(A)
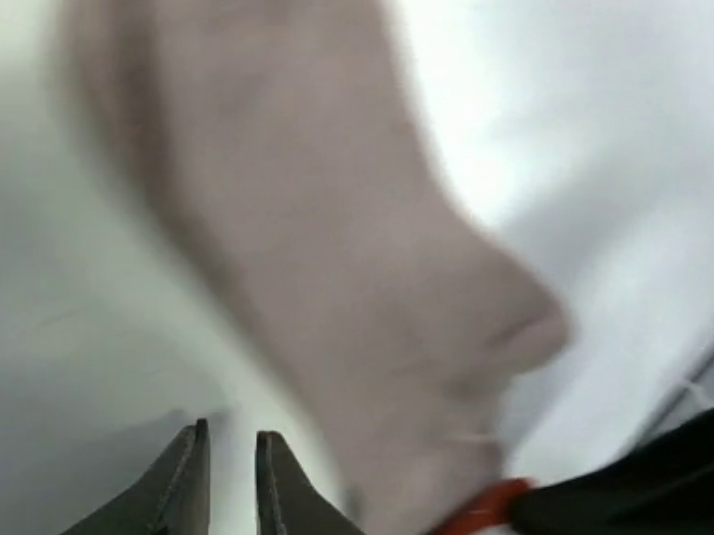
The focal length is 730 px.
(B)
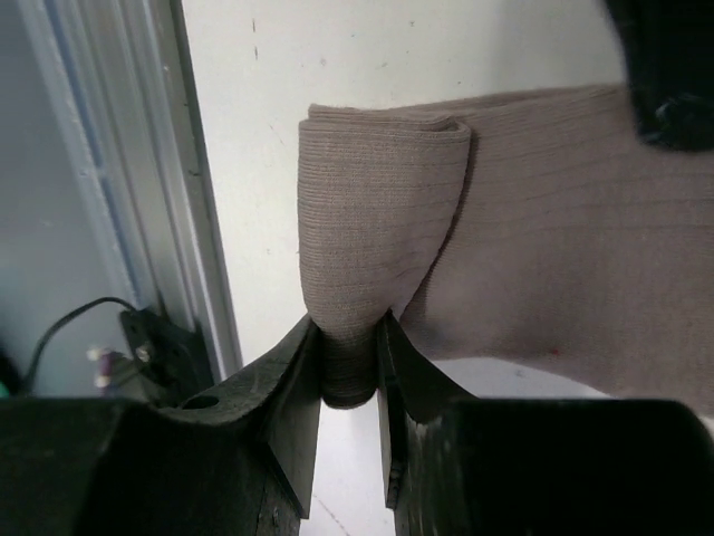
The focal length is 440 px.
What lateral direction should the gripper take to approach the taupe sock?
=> right
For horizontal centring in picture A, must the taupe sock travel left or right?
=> right
